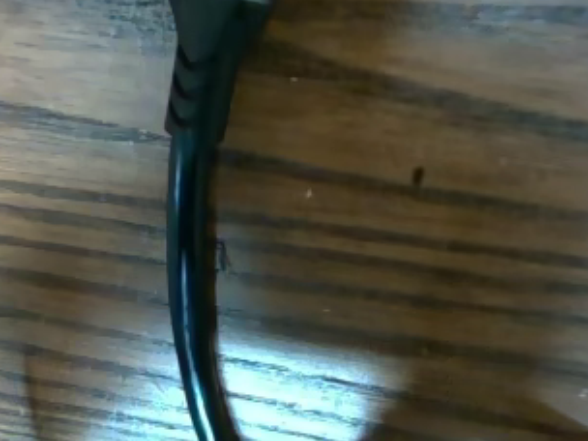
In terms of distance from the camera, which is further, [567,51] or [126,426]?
[126,426]

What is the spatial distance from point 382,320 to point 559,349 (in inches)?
0.91

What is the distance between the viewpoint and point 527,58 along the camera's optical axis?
73 millimetres

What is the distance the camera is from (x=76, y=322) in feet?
0.283

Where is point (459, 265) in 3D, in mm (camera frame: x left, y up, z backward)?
(-20, -6, -82)

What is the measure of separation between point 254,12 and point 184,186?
0.022 m

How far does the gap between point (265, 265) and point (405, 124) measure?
0.080ft

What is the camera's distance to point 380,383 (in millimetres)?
89

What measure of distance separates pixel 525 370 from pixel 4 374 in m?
0.075

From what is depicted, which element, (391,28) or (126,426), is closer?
(391,28)

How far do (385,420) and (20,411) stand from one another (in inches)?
2.20

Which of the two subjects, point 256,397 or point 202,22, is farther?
point 256,397

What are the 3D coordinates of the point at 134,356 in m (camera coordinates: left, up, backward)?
(0.023, -0.020, -0.088)

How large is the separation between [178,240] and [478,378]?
4.5 cm

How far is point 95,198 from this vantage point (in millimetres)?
79

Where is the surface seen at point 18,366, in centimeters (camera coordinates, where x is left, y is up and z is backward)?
(4.2, -2.2, -8.9)

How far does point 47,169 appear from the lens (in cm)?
7.8

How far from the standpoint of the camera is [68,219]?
0.265 ft

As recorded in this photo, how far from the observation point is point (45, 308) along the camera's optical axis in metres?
0.086

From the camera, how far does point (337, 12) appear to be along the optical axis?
0.072m

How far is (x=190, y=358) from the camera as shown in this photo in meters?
0.086
